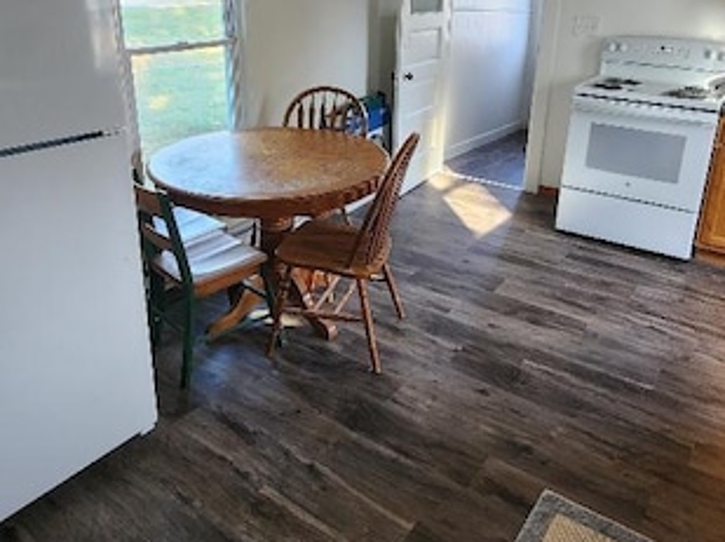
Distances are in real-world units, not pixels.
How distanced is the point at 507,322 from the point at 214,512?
5.04 feet

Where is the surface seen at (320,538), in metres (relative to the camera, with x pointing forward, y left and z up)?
(1.90, 0.12, -0.75)

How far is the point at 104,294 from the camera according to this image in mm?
1905

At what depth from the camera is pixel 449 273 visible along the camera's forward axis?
3.32 meters

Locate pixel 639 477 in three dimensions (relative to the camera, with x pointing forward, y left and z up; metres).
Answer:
(2.10, -0.91, -0.65)

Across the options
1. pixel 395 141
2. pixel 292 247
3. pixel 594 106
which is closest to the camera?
pixel 292 247

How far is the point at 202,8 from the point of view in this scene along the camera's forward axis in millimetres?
2947

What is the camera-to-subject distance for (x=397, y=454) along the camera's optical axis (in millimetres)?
2191

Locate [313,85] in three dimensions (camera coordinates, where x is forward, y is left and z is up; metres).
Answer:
(3.62, 0.30, 1.16)

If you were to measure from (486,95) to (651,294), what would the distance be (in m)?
2.92

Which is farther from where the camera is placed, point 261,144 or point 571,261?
point 571,261

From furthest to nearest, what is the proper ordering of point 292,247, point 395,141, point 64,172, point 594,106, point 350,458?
point 395,141, point 594,106, point 292,247, point 350,458, point 64,172

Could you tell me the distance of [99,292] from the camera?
1888mm

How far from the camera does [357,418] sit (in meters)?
2.34

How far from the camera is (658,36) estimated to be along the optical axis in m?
3.54

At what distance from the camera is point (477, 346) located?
8.97 ft

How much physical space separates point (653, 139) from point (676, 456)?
182 cm

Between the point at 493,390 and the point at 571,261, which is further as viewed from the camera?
the point at 571,261

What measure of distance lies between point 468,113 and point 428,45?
1.24 metres

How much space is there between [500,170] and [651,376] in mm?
2721

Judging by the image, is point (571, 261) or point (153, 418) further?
point (571, 261)

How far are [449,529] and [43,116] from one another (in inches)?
64.2

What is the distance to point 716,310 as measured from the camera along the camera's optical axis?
9.94 feet
